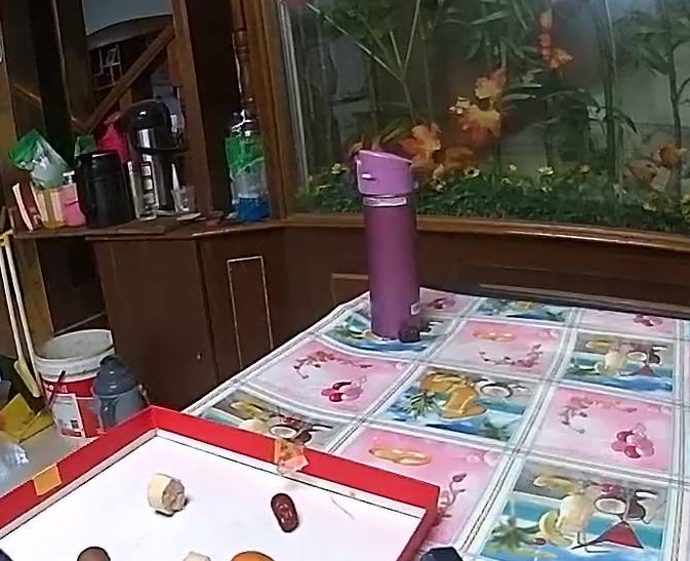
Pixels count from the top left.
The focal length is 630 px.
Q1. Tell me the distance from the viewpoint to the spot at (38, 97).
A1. The depth of the spot at (38, 97) is 2.064 m.

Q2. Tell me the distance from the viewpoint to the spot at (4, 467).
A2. The depth of the spot at (4, 467) is 1.830 m.

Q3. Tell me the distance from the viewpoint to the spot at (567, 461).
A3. The depth of the spot at (567, 461) is 0.476 m.

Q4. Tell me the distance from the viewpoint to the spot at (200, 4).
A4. The depth of the spot at (200, 4) is 1.721 m.

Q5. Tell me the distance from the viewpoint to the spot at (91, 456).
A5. The depth of the spot at (91, 456) is 0.450 m.

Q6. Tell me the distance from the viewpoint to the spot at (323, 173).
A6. The depth of the spot at (323, 173) is 1.754 m.

